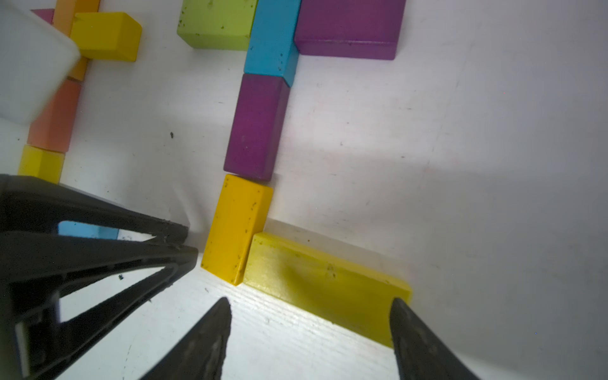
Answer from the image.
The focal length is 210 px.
How far are the tips of the gripper jaws from the magenta block near (348,27)? I need it in cm. Round it.
14
In 3D, how far are the fingertips from the yellow-green block near (326,289)? I need it in cm. Round it.
2
Distance from the end of the fingers to the lime block near (216,25), please. I need it in cm. Round it.
17
